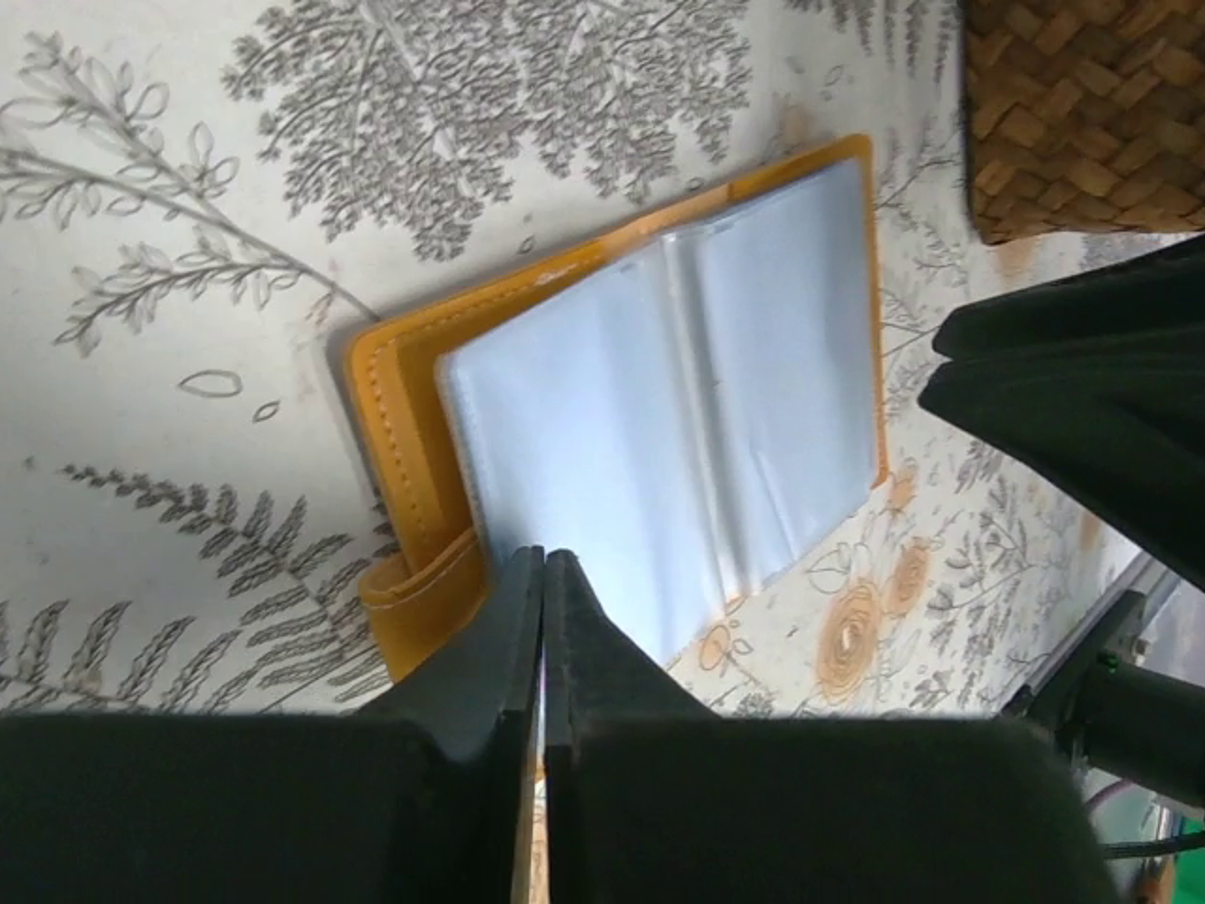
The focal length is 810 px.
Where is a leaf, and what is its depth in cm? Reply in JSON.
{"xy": [85, 678], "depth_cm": 11.4}
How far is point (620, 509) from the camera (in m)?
0.168
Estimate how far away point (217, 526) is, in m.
0.122
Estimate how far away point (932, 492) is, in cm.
29.5
